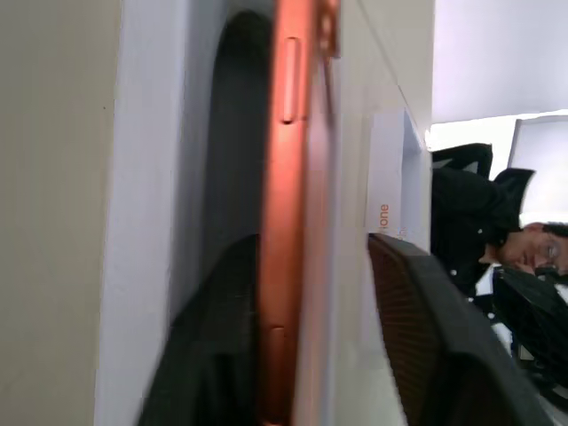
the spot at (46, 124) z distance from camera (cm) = 7.2
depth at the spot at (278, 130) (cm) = 7.3
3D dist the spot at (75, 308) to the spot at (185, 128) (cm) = 4.8
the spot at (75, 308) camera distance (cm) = 7.7
